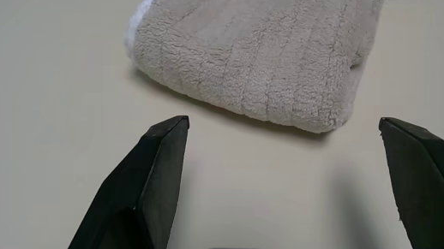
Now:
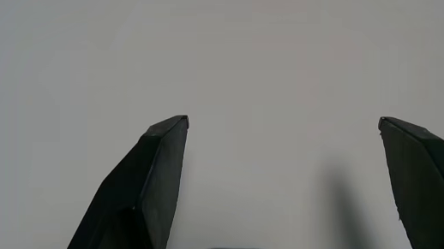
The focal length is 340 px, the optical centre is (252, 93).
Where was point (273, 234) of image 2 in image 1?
[275, 213]
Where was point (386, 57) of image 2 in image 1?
[396, 48]
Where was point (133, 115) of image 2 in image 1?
[152, 104]
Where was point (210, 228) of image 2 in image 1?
[217, 205]
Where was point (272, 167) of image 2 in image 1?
[277, 152]
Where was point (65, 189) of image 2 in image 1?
[91, 168]
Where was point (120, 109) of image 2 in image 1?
[140, 98]
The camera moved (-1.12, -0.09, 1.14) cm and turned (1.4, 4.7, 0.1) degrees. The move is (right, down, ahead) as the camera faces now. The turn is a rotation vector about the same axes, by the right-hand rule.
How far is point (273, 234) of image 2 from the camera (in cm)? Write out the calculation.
In image 1: (275, 213)
Lens distortion: small
Without the rotation = (275, 213) rotated by (-1.4, -4.7, -0.1) degrees = (247, 222)
Parallax in x = 247 − 273 = -26 px
Pixels from centre = 247 − 252 = -5 px
Depth = (focal length × move right − pixels from centre × move ahead) / parallax = (340 × (-1.12) − (-5) × 1.14) / (-26) = (-380.8 − (-5.7)) / (-26) = -375.1 / (-26) = 14.4 cm
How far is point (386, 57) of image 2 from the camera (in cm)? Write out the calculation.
In image 1: (396, 48)
Lens distortion: small
Without the rotation = (396, 48) rotated by (-1.4, -4.7, -0.1) degrees = (364, 57)
Parallax in x = 364 − 386 = -22 px
Pixels from centre = 364 − 252 = 112 px
Depth = (focal length × move right − pixels from centre × move ahead) / parallax = (340 × (-1.12) − 112 × 1.14) / (-22) = (-380.8 − 127.68) / (-22) = -508.48 / (-22) = 23.1 cm
